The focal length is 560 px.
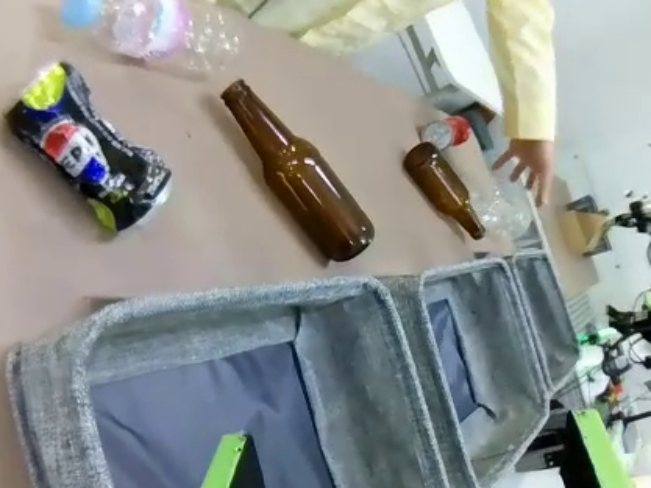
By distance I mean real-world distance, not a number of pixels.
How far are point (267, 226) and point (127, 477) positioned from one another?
0.28 m

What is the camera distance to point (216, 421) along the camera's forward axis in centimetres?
37.4

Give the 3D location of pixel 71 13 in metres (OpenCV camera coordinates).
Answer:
(-0.183, -0.169, 0.357)

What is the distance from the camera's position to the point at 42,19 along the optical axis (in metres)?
0.37

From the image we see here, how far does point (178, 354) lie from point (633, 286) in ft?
10.62

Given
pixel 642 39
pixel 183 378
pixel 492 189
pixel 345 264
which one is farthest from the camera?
pixel 642 39

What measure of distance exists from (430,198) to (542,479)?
560 millimetres

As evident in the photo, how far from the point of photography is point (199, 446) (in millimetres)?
353

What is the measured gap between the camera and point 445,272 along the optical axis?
0.62m

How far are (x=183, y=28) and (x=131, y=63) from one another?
52 mm

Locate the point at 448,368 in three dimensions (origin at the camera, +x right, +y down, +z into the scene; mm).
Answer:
(154, 155, 680)

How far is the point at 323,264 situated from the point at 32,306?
32.3cm

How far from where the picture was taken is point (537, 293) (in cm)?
102.3

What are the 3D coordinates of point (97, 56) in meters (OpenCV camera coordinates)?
(-0.180, -0.150, 0.406)

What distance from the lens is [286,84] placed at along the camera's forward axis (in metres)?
0.64

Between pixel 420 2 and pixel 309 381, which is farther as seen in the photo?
pixel 420 2

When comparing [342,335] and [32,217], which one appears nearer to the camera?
[32,217]

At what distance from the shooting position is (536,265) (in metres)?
1.02

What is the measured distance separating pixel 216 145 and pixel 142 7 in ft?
0.47

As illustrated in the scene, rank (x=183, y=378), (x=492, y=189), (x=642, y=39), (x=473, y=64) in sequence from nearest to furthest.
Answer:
(x=183, y=378), (x=492, y=189), (x=473, y=64), (x=642, y=39)

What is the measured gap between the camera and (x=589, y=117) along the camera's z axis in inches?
123.69

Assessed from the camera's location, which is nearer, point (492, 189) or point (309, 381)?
point (309, 381)

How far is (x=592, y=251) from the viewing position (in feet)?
8.31
